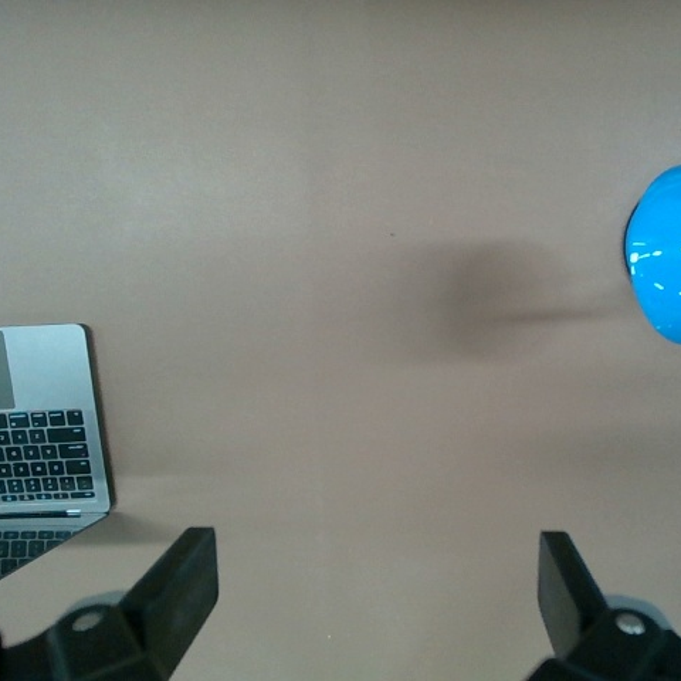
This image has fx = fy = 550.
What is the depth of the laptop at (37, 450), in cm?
60.8
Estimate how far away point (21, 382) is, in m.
0.58
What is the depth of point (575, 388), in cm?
59.1
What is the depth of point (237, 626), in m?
0.63
